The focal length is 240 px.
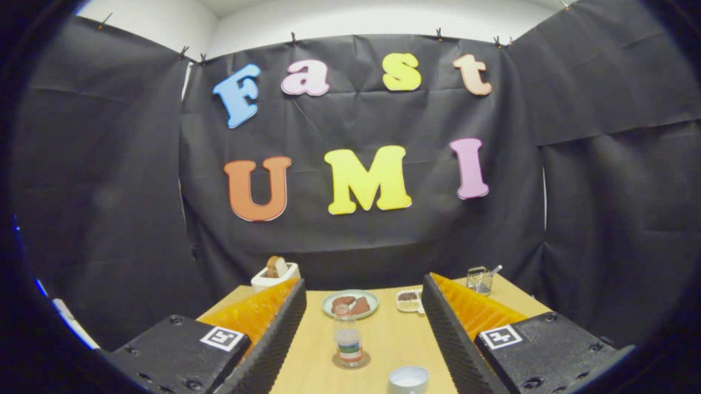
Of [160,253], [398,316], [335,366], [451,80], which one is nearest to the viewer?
[335,366]

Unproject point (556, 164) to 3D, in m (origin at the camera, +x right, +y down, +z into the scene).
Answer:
(0.988, -0.165, 0.844)

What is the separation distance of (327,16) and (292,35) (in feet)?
0.93

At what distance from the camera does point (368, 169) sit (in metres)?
0.98

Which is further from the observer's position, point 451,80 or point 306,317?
point 451,80

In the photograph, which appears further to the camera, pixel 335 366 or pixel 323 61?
pixel 323 61

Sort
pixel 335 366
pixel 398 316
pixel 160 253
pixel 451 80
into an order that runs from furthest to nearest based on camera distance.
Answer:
pixel 451 80 → pixel 160 253 → pixel 398 316 → pixel 335 366

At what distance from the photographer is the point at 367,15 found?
3.400 feet

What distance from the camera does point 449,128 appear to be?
3.196 feet

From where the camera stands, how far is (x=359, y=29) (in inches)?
40.59

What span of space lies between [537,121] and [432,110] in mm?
601

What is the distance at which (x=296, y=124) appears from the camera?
1.00 m

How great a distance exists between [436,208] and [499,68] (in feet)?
3.18

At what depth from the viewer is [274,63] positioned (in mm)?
1011

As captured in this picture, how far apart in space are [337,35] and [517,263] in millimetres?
1669

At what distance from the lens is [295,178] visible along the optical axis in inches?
39.08

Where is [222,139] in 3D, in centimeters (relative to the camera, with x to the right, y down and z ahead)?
(-61.0, -30.5, 101.0)

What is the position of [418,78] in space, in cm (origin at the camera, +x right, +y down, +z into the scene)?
(31.9, -63.9, 98.5)

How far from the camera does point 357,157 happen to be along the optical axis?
0.99 metres

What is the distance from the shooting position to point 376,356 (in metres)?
0.46

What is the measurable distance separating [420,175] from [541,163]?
0.69 meters

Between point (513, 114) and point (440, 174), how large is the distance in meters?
0.58

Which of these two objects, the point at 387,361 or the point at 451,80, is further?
the point at 451,80
